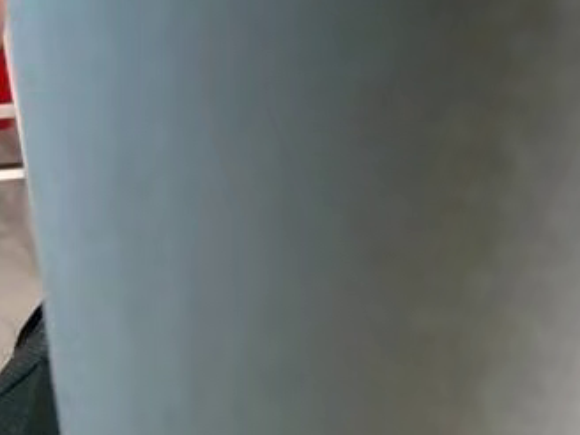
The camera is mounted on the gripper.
What distance is the pale leg at (x=375, y=191) from the camera at? approx. 50 millimeters
the camera and the spot at (x=181, y=423) more than 110 millimeters apart? Return a boolean. false
Please determine how far apart the pale leg at (x=375, y=191) and the spot at (x=366, y=419) are. approx. 18 millimeters
Let me know the depth of the spot at (x=305, y=234). approx. 51 millimeters
